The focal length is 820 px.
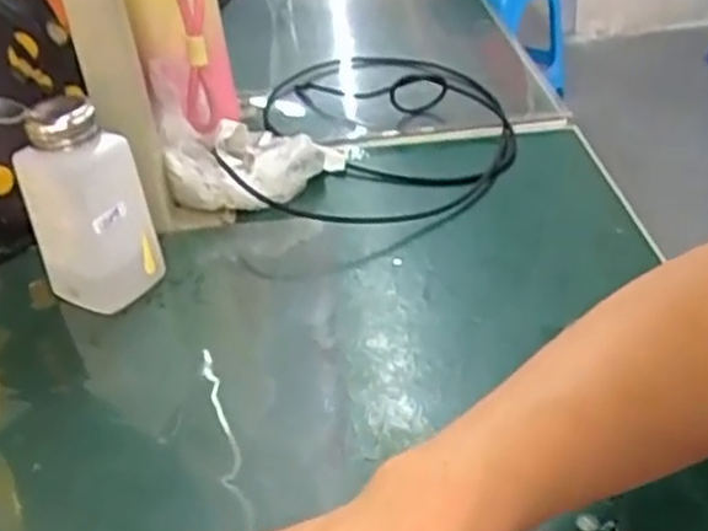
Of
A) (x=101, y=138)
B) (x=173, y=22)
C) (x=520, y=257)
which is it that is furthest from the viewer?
(x=173, y=22)

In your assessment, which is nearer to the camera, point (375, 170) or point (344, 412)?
point (344, 412)

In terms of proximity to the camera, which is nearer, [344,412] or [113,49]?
[344,412]

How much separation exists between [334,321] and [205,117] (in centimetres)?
20.5

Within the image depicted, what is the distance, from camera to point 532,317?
0.490 meters

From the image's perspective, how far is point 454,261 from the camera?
528 mm

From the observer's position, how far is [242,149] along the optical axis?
2.063ft

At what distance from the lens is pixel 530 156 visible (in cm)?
63.3

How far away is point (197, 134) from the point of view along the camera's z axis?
2.037 feet

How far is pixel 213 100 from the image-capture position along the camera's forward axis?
61.9 cm

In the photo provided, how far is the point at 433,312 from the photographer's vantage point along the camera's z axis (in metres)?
0.488

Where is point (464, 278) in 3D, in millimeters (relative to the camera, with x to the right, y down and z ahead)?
(69, 8, 516)

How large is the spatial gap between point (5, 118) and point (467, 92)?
38.4cm

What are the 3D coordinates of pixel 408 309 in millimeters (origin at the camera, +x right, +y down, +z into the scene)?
(33, 26, 495)

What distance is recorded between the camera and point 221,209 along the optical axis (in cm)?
59.4

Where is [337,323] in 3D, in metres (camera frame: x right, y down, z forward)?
(-0.010, 0.035, 0.500)

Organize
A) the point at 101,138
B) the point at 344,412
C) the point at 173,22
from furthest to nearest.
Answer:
the point at 173,22 > the point at 101,138 > the point at 344,412

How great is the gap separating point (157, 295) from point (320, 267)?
0.360 feet

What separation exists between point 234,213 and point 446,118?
210 millimetres

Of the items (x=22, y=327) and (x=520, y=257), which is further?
(x=22, y=327)

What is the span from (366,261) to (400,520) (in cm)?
28.6

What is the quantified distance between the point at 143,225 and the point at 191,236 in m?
0.098

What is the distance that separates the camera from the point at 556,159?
0.623 m
